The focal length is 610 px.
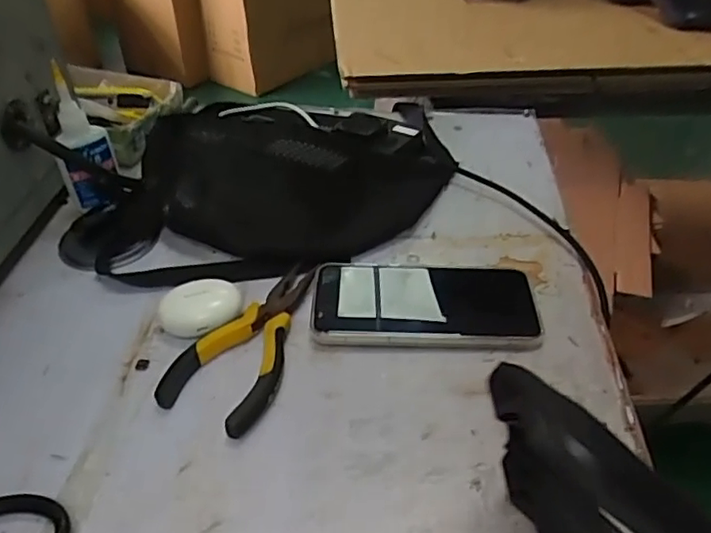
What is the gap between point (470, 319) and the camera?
43.1 centimetres

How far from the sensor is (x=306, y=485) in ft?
1.159

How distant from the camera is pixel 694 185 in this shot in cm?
173.1

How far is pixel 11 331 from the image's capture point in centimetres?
44.7

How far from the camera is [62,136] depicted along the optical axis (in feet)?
1.688

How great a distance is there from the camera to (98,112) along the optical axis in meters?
0.620

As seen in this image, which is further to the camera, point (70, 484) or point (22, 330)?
point (22, 330)

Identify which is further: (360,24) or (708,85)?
(360,24)

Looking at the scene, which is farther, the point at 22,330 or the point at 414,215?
the point at 414,215

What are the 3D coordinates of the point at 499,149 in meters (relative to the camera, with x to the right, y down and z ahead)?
(0.150, -0.122, 0.640)

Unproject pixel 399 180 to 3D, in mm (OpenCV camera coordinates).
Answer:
(39, -77, 550)

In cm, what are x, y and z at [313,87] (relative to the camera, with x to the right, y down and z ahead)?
(-17.6, -74.0, 253.5)

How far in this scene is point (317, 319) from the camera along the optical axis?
17.03 inches

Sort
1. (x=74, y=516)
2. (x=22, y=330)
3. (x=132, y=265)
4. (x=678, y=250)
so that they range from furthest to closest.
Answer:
(x=678, y=250) → (x=132, y=265) → (x=22, y=330) → (x=74, y=516)

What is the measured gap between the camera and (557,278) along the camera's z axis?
1.589 ft

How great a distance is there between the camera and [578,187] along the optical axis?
1.496 metres

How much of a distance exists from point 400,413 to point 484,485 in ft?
0.223

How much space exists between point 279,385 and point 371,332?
0.241 ft

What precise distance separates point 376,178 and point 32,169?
29.2 centimetres

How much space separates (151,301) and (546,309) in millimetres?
299

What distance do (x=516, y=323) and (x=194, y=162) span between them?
287 millimetres

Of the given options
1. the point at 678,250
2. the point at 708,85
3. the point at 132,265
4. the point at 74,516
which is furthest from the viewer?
the point at 678,250

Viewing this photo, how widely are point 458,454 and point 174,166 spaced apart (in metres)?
0.322
